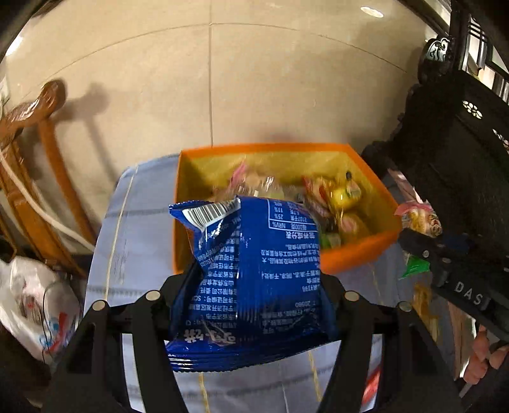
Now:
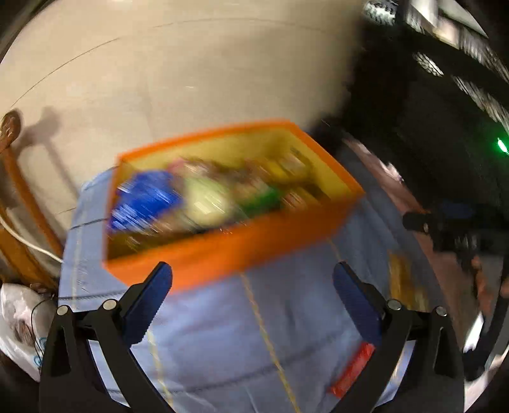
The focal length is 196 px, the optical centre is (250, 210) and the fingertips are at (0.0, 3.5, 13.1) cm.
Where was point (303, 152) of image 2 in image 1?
[358, 177]
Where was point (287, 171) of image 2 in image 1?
[344, 194]
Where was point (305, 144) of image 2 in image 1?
[362, 171]
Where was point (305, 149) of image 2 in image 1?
[360, 176]
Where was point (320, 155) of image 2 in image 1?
[373, 183]
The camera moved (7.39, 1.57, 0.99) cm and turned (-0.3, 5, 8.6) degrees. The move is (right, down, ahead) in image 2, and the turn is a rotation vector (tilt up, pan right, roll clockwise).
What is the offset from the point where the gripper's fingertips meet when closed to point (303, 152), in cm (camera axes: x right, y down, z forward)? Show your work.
Same point in image 1: (358, 177)
Lens distortion: too large to triangulate
Estimated depth ≈ 33.5 cm
Right of the camera ≈ 9.5 cm
Down from the camera ≈ -10.7 cm
Offset = (right, down, depth) − fingertips = (9.5, -10.7, 33.5) − (0.0, 3.5, 13.1) = (9.5, -14.2, 20.4) cm
Between the fingers? no
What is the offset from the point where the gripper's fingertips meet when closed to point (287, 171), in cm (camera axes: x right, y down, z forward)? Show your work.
Same point in image 1: (344, 194)
Lens distortion: too large to triangulate
Estimated depth ≈ 31.9 cm
Right of the camera ≈ 6.2 cm
Down from the camera ≈ -6.6 cm
Offset = (right, down, depth) − fingertips = (6.2, -6.6, 31.9) − (0.0, 3.5, 13.1) = (6.2, -10.1, 18.8) cm
Between the fingers? no
